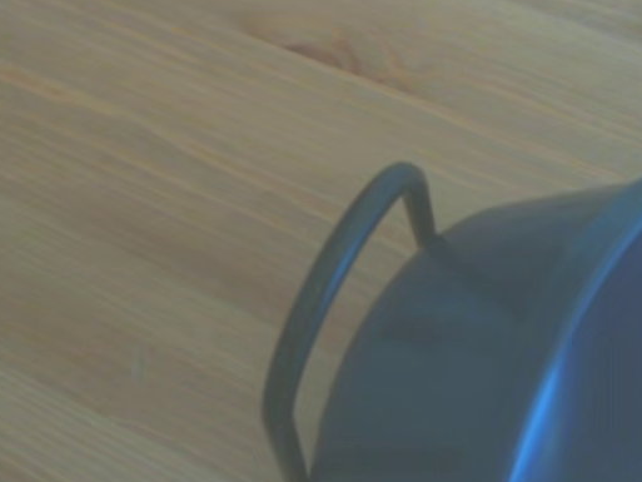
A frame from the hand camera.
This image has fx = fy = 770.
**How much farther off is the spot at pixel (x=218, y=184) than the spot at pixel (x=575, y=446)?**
Roughly 0.057 m.

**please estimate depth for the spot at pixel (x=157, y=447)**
Roughly 0.236 m.

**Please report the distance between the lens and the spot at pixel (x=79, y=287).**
Roughly 0.257 m.

